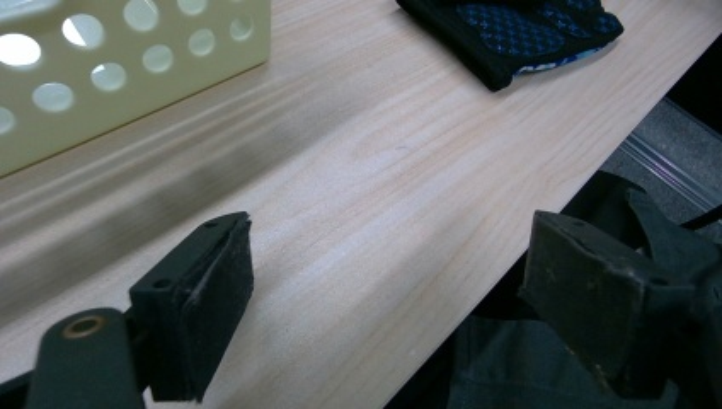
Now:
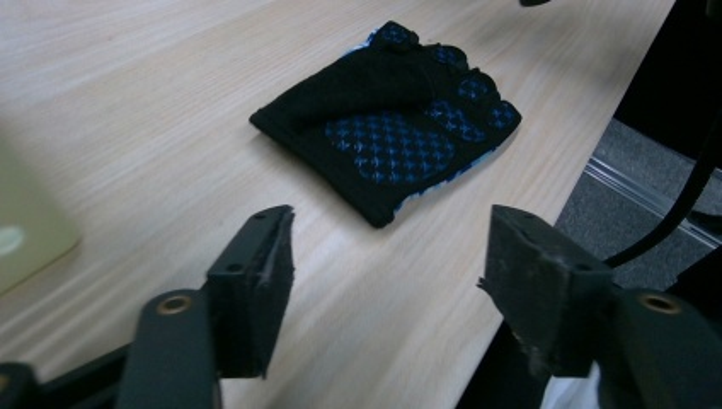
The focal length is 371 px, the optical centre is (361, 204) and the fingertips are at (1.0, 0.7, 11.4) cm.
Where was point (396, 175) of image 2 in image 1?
[515, 50]
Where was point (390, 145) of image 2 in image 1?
[510, 28]
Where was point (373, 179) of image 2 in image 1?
[496, 50]
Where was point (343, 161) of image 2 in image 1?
[471, 32]
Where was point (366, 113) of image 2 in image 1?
[489, 3]
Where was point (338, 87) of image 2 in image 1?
out of view
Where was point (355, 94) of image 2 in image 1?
out of view
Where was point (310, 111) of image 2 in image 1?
out of view
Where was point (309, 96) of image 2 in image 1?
out of view
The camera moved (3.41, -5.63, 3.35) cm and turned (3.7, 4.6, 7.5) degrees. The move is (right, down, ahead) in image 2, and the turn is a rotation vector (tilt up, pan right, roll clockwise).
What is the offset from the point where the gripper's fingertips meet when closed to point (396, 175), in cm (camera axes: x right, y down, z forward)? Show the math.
In image 1: (515, 50)
Lens distortion: small
Corrected for the turn = (515, 50) rotated by (-3.7, -4.6, -7.5) degrees = (459, 65)
Parallax in y = 65 − 175 = -110 px
Pixels from centre = 65 − 204 = -139 px
Depth = (focal length × move down − pixels from centre × move ahead) ÷ parallax = (371 × (-5.63) − (-139) × 3.35) ÷ (-110) = (-2088.73 − (-465.65)) ÷ (-110) = -1623.08 ÷ (-110) = 14.8 cm
Right of the camera = (x − centre x) × depth ÷ focal length = (396 − 361) × 14.8 ÷ 371 = 1.4 cm
Down from the camera = (y − centre y) × depth ÷ focal length = (175 − 204) × 14.8 ÷ 371 = -1.2 cm
Offset = (right, down, depth) − fingertips = (1.4, -1.2, 14.8) − (1.0, 0.7, 11.4) = (0.4, -1.9, 3.4) cm
Between the fingers? no
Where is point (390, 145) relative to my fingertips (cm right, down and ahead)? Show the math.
In image 1: (510, 28)
Lens distortion: small
Corrected for the turn = (510, 28) rotated by (-3.7, -4.6, -7.5) degrees = (452, 46)
Parallax in y = 46 − 145 = -99 px
Pixels from centre = 46 − 204 = -158 px
Depth = (focal length × move down − pixels from centre × move ahead) ÷ parallax = (371 × (-5.63) − (-158) × 3.35) ÷ (-99) = (-2088.73 − (-529.3)) ÷ (-99) = -1559.43 ÷ (-99) = 15.8 cm
Right of the camera = (x − centre x) × depth ÷ focal length = (390 − 361) × 15.8 ÷ 371 = 1.2 cm
Down from the camera = (y − centre y) × depth ÷ focal length = (145 − 204) × 15.8 ÷ 371 = -2.5 cm
Offset = (right, down, depth) − fingertips = (1.2, -2.5, 15.8) − (1.0, 0.7, 11.4) = (0.2, -3.2, 4.4) cm
Between the fingers? no
